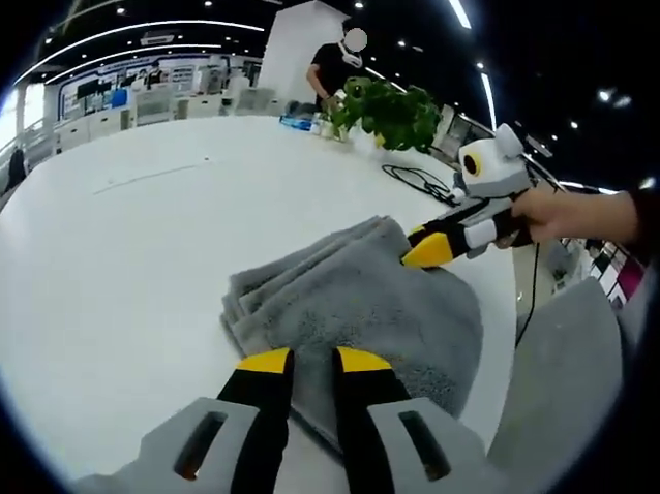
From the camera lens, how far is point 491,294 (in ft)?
0.909

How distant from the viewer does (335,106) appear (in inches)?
24.46

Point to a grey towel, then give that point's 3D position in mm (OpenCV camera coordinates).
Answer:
(351, 299), at (14, 34, 142)

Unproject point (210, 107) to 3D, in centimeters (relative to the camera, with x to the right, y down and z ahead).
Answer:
(-131.3, -156.8, 181.7)

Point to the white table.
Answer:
(123, 237)

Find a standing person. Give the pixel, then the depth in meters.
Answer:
(335,66), 1.160 meters

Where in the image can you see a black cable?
[418, 183]

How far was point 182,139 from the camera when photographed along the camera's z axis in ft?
1.444

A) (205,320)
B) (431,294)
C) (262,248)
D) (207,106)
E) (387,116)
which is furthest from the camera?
(207,106)

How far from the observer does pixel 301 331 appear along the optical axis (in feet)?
0.392

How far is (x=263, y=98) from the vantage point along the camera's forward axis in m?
2.170

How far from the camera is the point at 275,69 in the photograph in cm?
242.1

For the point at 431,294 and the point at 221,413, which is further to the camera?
the point at 431,294

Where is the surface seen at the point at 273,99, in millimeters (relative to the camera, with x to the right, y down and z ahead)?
(-698, -1885, 2274)

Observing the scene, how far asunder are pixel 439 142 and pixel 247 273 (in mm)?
6710

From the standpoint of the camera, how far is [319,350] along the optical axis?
116 millimetres

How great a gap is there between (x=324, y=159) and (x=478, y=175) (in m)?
0.389

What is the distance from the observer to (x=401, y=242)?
0.654 feet

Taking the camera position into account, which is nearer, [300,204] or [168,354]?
[168,354]

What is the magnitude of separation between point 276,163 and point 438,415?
0.446 meters

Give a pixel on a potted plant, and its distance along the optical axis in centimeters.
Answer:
(392, 107), 54.1 centimeters

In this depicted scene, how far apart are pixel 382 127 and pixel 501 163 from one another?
481 mm
